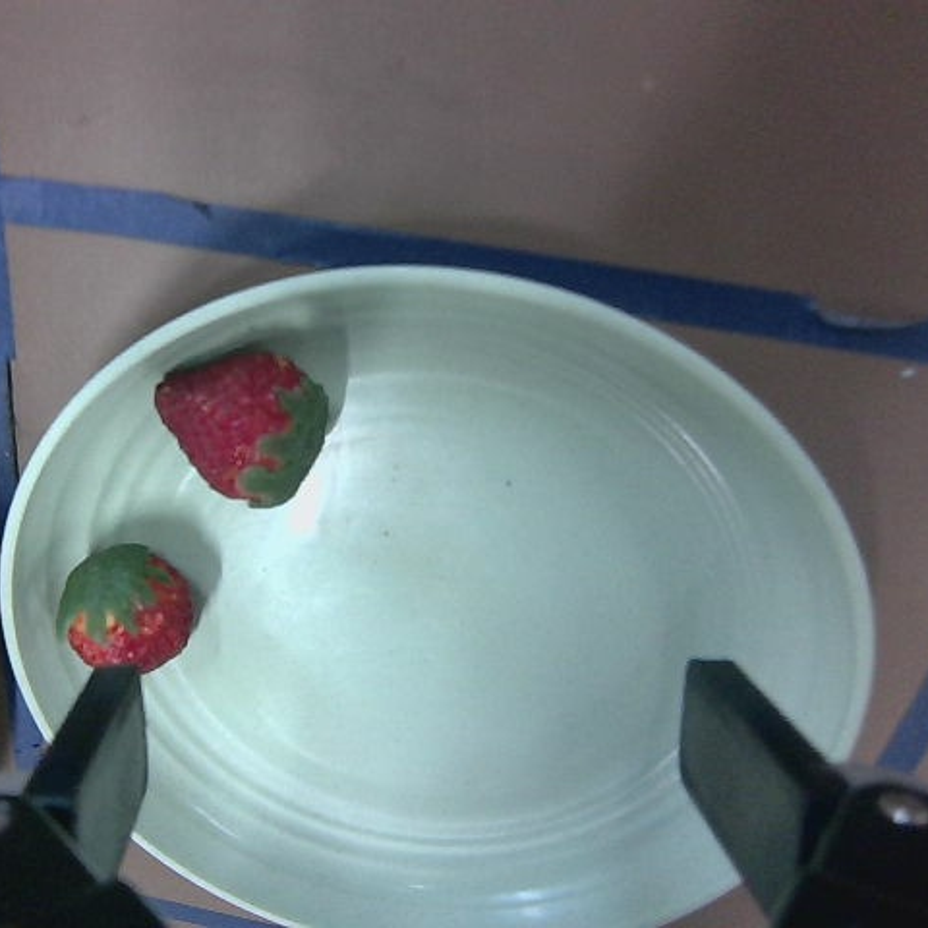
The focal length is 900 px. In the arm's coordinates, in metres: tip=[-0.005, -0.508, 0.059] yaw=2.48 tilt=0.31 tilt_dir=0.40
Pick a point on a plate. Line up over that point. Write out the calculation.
Plate: at (414, 716)
Where the gripper would land: (437, 519)
Error right in the image: about -0.004 m
Error up in the image: about -0.061 m
Image right, in the arm's axes = (cos(yaw), sin(yaw)) = (cos(2.48), sin(2.48)) = (-0.789, 0.614)
Image up, in the arm's axes = (-sin(yaw), cos(yaw)) = (-0.614, -0.789)
Move = error right * image right + error up * image up = -0.004 * (-0.789, 0.614) + (-0.061) * (-0.614, -0.789) = (0.041, 0.046) m
New position = tip + move = (-0.005, -0.508) + (0.041, 0.046) = (0.036, -0.462) m
Length of the move = sqrt(0.041^2 + 0.046^2) = 0.062 m
Lined up already (within 0.02 m)? 0.062 >= 0.02, so no
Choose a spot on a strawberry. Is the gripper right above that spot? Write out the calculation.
Strawberry: at (246, 414)
Where the gripper would land: (437, 519)
Error right in the image: about -0.036 m
Error up in the image: about 0.035 m
Image right, in the arm's axes = (cos(yaw), sin(yaw)) = (cos(2.48), sin(2.48)) = (-0.789, 0.614)
Image up, in the arm's axes = (-sin(yaw), cos(yaw)) = (-0.614, -0.789)
Move = error right * image right + error up * image up = -0.036 * (-0.789, 0.614) + 0.035 * (-0.614, -0.789) = (0.007, -0.050) m
New position = tip + move = (-0.005, -0.508) + (0.007, -0.050) = (0.002, -0.558) m
Length of the move = sqrt(0.007^2 + (-0.050)^2) = 0.050 m
Lined up (within 0.02 m)? 0.050 >= 0.02, so no
